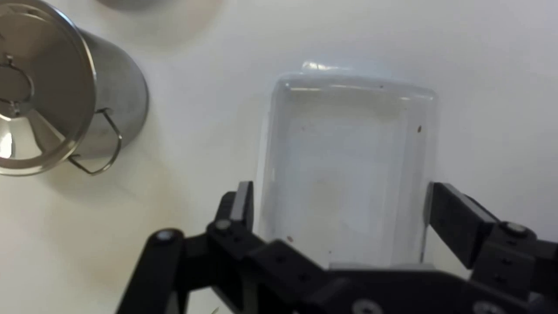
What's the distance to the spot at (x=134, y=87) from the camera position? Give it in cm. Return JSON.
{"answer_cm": 21.6}
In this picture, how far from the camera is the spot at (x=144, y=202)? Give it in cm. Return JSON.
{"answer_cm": 24.0}
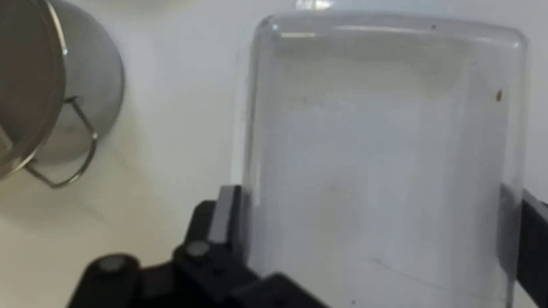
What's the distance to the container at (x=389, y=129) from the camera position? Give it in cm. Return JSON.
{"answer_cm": 20.7}
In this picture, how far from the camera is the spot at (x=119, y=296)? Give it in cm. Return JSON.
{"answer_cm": 9.9}
